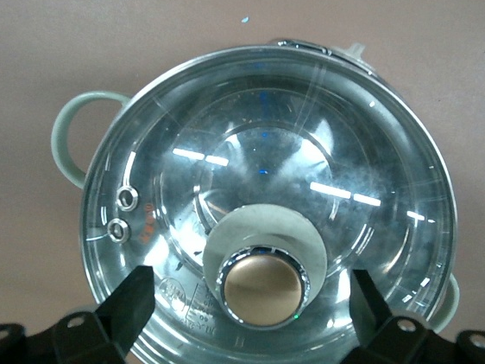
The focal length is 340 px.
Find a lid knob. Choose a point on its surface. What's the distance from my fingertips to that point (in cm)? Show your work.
Where the fingertips would meet: pixel (252, 286), depth ≈ 16.4 cm
Lid knob: pixel (261, 284), depth ≈ 15.3 cm
Forward = object depth - fingertip depth = 15.3 - 16.4 = -1.1 cm
Right of the fingertips ≈ 0.5 cm
Down from the fingertips ≈ -0.5 cm
Straight-line distance = sqrt(forward^2 + right^2 + down^2) = sqrt((-1.1)^2 + 0.5^2 + (-0.5)^2) = 1.3 cm
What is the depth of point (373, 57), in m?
0.321
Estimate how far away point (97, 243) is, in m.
0.210
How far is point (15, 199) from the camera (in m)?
0.343
